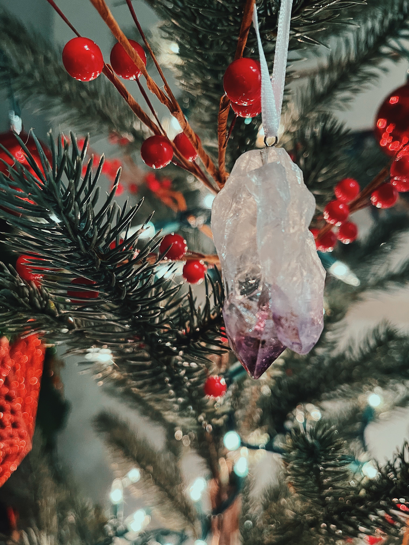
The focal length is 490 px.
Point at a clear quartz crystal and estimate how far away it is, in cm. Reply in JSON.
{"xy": [267, 260], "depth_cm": 12.9}
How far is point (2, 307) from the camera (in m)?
0.172
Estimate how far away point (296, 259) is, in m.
0.131
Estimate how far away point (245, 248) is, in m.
0.137
